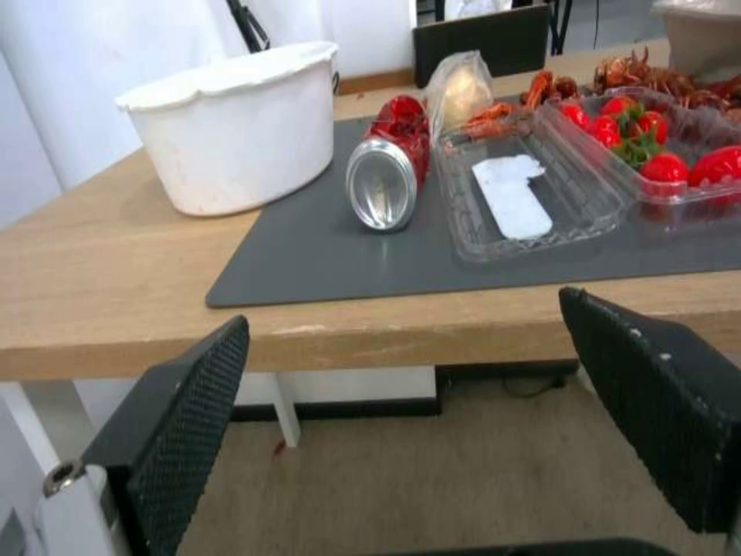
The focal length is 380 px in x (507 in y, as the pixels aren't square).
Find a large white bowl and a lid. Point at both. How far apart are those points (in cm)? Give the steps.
Large white bowl: pixel (238, 130), depth ≈ 33.9 cm
Lid: pixel (379, 178), depth ≈ 28.5 cm
Offset in the image plane ≈ 13.3 cm
Depth offset = 33.9 − 28.5 = 5.4 cm
Total distance = √(offset in the image plane² + depth offset²) = √(13.3² + 5.4²) = 14.4 cm
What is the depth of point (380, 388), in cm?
114.8
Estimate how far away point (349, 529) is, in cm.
92.5
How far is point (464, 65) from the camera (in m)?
0.44
